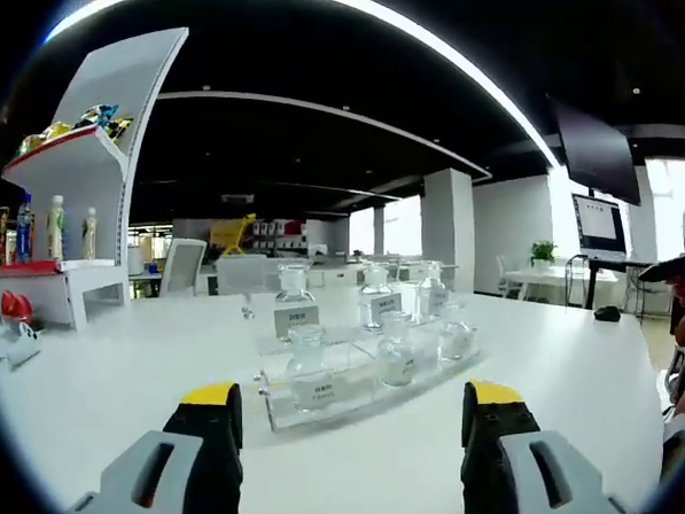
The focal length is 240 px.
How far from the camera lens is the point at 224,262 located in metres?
1.000

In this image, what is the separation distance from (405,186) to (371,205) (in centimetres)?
101.6

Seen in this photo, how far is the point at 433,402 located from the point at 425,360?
0.197 feet

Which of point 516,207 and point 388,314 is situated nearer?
point 388,314

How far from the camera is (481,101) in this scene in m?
2.204

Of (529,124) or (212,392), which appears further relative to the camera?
(529,124)

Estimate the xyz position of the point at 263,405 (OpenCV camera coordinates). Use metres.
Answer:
(-0.091, 0.166, 0.227)

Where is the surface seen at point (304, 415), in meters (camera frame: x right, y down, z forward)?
(-0.037, 0.150, 0.193)

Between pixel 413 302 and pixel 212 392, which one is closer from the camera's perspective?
pixel 212 392

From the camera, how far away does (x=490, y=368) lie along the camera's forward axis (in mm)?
283

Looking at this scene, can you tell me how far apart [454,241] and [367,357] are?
4.174 meters

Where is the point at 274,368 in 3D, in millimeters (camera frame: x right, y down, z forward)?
(-69, 111, 219)

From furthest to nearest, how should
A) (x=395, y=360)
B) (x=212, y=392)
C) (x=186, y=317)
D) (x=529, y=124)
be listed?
1. (x=529, y=124)
2. (x=186, y=317)
3. (x=395, y=360)
4. (x=212, y=392)

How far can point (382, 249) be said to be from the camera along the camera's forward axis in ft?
18.798

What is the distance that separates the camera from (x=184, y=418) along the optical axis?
0.061 m

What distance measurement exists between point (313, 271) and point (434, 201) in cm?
303.9

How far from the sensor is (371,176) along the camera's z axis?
4.862 m

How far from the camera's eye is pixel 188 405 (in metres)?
0.069

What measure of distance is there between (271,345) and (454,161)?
4592 mm

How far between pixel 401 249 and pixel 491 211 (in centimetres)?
233.0

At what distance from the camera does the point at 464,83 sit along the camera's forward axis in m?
1.972

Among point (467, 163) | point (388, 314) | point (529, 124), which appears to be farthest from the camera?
point (467, 163)

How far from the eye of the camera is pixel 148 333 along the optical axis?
400 mm
